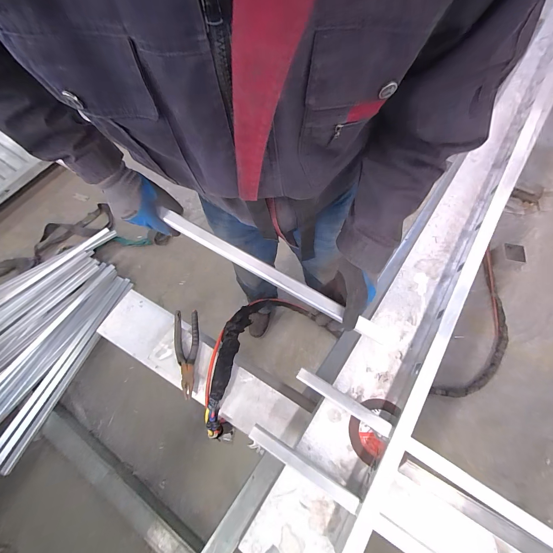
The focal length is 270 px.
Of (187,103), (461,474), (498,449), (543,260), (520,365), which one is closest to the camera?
(187,103)

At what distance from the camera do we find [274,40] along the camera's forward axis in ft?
0.528

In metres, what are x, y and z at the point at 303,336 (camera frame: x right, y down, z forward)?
(0.131, 0.287, 1.304)

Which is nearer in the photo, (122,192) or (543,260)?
(122,192)

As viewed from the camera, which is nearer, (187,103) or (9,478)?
(187,103)

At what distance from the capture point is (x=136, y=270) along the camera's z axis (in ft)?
4.799

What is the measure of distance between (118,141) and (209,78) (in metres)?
0.148

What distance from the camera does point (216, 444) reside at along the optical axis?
1208 millimetres

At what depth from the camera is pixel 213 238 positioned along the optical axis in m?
0.511

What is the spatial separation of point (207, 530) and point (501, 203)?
1491 mm

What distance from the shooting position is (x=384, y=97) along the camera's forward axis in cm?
23.7

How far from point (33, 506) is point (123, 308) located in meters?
1.151

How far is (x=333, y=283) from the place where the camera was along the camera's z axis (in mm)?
532

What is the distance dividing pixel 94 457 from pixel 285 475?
1.081 m

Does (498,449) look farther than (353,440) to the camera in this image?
Yes

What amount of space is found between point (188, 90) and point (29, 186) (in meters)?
2.173

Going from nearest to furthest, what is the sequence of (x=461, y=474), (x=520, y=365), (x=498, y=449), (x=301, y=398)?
(x=461, y=474) → (x=301, y=398) → (x=498, y=449) → (x=520, y=365)

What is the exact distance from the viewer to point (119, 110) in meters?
0.231

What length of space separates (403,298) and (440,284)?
0.101m

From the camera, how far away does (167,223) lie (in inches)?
21.11

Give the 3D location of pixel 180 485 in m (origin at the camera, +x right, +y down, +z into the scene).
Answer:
(-0.403, 0.873, 1.133)

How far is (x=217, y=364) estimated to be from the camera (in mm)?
618

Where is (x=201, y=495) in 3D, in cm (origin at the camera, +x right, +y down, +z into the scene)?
(-30.9, 90.3, 112.0)
